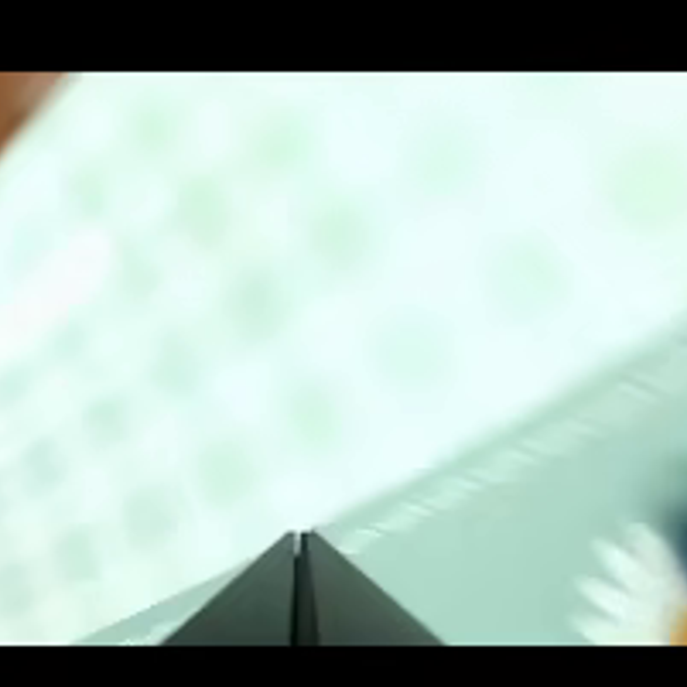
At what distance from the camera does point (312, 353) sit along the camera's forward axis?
501mm

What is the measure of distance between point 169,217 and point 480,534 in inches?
11.60

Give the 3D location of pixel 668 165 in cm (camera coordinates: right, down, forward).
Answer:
(16.5, -9.0, 42.3)

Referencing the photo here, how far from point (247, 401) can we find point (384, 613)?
1.259 feet

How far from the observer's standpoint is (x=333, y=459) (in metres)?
0.49

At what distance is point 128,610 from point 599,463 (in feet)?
1.11

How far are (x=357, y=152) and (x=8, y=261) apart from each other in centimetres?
29.7

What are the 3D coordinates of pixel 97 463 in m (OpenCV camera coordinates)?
(-0.182, 0.088, 0.566)

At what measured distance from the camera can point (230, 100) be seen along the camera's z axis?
0.53 metres

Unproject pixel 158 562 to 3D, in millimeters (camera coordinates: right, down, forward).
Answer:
(-130, 154, 537)

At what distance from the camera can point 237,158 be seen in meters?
0.52

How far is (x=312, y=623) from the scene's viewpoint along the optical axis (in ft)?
0.53

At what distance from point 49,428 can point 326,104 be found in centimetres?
31.3

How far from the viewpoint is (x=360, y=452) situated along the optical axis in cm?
48.2

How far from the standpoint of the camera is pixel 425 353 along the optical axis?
0.47m

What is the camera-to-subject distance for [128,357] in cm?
56.1

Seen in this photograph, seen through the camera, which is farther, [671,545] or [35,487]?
[35,487]

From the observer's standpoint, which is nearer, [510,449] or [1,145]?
[510,449]

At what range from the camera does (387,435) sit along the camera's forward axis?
476 mm

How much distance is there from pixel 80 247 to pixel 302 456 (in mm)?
232
